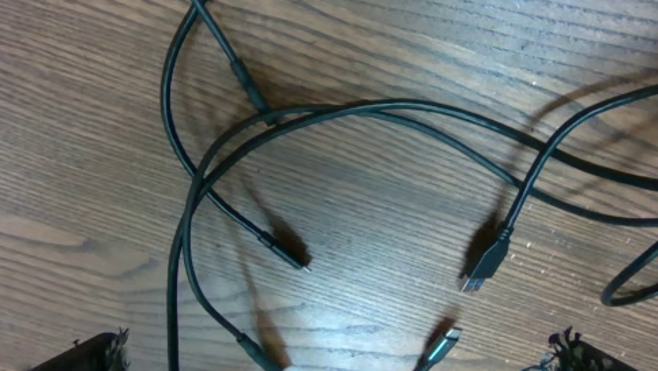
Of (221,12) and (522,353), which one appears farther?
(522,353)

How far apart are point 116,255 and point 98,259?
0.013 meters

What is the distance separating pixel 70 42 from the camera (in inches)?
9.23

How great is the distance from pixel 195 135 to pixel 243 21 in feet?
0.212

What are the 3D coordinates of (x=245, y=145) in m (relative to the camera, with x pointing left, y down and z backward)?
(0.044, -0.021, -0.237)

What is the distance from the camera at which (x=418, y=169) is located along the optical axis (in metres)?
0.235

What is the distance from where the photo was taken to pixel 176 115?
0.787 feet

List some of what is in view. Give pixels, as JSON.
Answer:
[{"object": "cables", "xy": [372, 108]}]

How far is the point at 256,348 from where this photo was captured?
26.3cm

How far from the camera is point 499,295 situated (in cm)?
25.3

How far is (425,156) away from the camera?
0.762ft

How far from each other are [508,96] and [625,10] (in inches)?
2.48

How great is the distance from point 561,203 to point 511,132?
0.140ft

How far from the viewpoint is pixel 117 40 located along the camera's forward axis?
0.758 feet

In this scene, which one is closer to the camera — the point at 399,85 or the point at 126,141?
the point at 399,85

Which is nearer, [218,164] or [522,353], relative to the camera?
[218,164]

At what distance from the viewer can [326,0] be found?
0.704ft

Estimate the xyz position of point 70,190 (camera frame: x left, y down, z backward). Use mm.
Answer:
(150, 3, -261)
